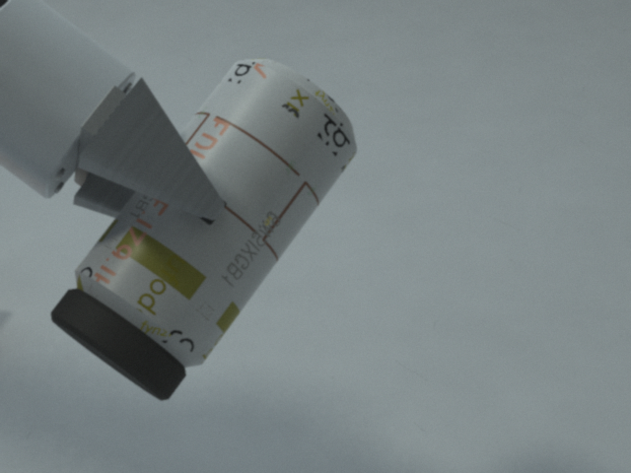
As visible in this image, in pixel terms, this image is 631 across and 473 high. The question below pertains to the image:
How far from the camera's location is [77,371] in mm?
738

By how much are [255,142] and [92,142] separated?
0.231ft

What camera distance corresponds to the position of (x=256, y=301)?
0.79 m

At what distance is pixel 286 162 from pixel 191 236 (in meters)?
0.05

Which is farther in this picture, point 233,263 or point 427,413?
point 427,413

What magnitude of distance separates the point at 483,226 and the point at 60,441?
0.32 metres

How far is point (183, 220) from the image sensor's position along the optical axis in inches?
18.66

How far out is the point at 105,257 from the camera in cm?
47.7

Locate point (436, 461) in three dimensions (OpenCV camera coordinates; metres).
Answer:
(0.061, 0.114, 0.657)

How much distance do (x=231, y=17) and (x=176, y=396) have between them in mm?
546

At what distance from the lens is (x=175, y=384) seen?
0.48 meters

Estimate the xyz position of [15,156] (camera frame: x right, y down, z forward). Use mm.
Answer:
(-109, -29, 470)

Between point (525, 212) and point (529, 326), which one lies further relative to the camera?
point (525, 212)

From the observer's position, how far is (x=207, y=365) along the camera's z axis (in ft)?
2.41

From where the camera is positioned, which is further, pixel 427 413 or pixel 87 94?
pixel 427 413

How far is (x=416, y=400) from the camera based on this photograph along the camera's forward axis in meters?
0.70

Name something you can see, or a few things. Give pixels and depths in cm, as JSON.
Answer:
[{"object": "jar", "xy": [195, 266], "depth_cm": 47.2}]

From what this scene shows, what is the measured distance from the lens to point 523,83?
102.7 centimetres
